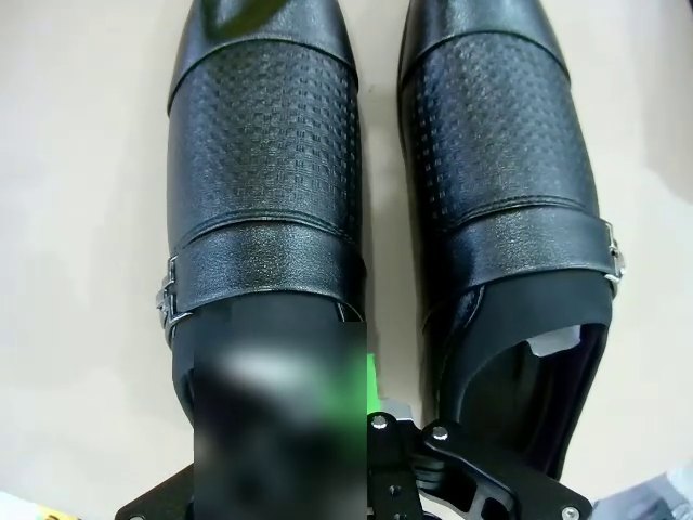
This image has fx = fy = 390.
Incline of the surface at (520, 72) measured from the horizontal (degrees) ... 22
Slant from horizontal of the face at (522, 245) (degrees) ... 42
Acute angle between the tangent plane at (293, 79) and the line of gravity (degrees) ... 62
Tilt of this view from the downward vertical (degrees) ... 16
